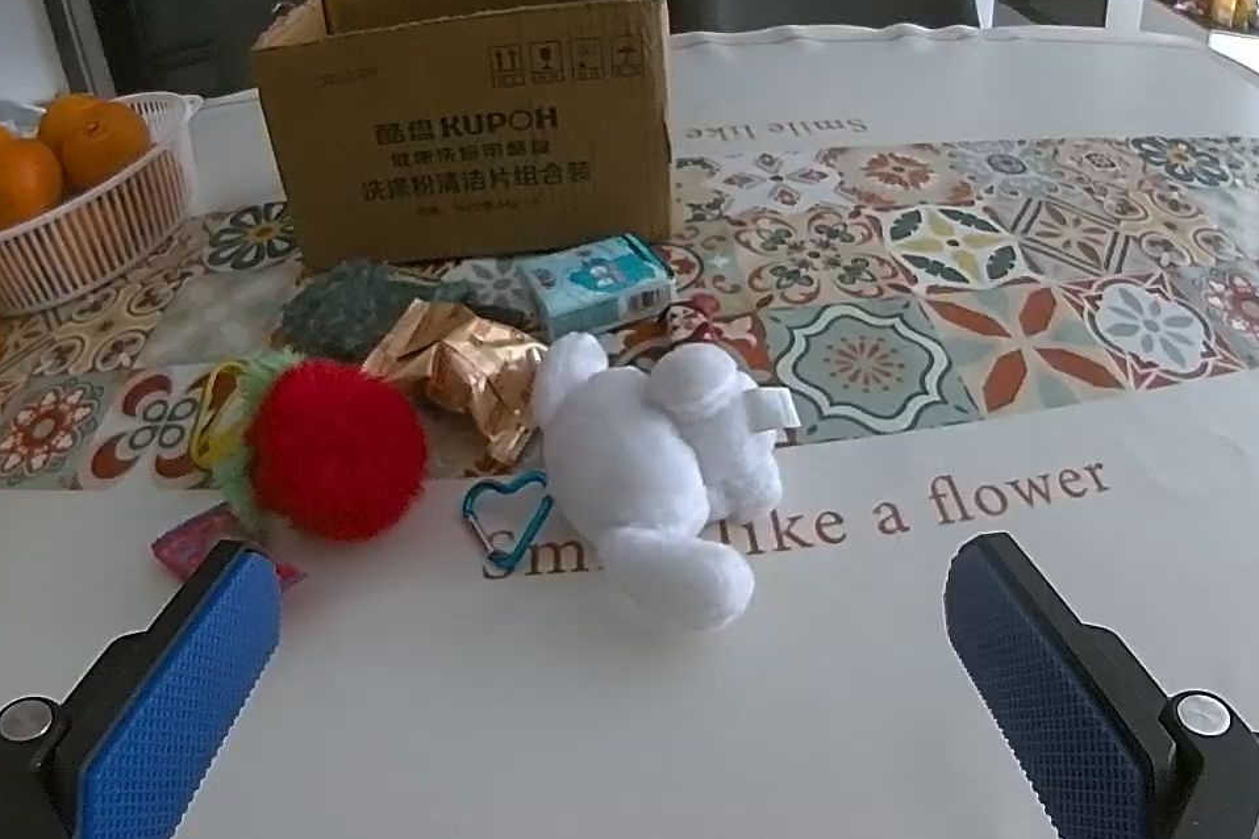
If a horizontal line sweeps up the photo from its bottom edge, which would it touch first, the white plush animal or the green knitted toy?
The white plush animal
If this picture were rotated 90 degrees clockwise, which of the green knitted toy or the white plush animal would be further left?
The white plush animal
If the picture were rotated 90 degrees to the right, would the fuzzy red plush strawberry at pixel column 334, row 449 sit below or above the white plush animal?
Above
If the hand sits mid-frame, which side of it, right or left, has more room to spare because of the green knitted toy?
Right
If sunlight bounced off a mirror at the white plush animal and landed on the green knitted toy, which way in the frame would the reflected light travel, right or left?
Left
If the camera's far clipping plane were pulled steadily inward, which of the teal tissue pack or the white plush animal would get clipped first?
The teal tissue pack
